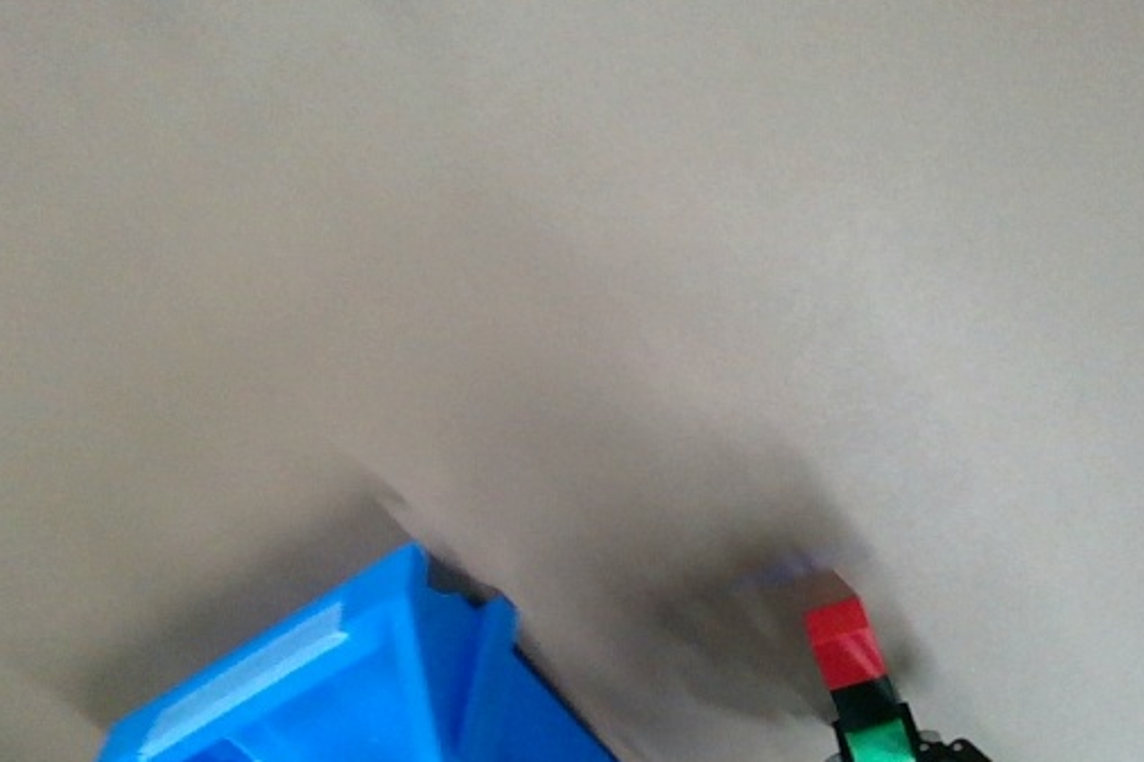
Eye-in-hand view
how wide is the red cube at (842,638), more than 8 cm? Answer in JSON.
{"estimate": false}

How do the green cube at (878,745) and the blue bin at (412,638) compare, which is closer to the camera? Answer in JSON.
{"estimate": "blue bin"}

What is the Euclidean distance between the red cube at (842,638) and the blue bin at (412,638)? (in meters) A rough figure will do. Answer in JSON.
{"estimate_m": 0.22}

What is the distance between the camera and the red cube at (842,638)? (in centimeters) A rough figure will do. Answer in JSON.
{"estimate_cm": 47}

